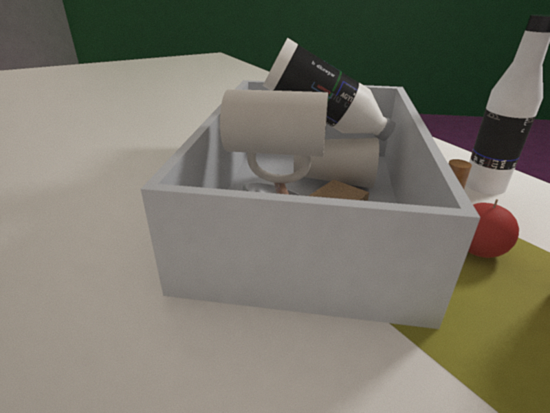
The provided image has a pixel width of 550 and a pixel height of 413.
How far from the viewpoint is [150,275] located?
0.38 m

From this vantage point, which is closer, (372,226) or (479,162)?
(372,226)

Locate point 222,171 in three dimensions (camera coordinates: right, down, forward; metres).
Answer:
(-0.071, -0.048, 0.494)

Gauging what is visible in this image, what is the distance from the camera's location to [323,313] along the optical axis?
1.111 ft

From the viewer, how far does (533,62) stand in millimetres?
452

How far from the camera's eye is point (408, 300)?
31.5cm

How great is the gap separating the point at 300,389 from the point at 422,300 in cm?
12.7

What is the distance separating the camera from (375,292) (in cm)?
31.6

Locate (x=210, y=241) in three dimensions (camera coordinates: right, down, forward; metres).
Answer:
(-0.055, 0.030, 0.313)

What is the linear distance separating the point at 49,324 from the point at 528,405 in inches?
15.62

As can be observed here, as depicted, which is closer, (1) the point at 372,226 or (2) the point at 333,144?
(1) the point at 372,226

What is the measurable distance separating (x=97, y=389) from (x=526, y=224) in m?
0.51

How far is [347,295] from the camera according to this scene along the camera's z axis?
0.32 metres

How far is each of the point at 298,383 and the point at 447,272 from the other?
14.7cm

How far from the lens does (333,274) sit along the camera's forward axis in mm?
312

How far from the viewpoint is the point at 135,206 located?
499 mm
